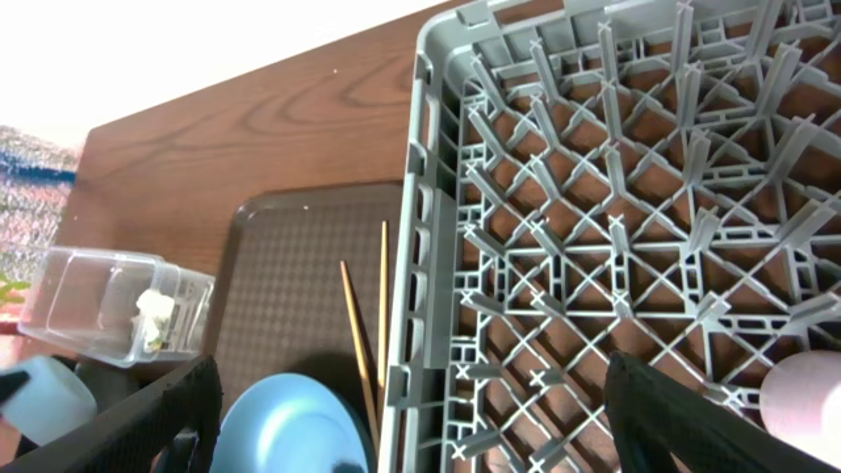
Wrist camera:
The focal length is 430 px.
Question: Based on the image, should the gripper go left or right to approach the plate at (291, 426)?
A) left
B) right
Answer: A)

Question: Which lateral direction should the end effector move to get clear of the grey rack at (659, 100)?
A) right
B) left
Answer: B)

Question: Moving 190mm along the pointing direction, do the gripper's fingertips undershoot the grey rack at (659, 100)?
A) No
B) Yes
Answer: B)

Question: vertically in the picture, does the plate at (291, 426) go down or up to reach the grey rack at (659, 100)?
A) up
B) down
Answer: A)

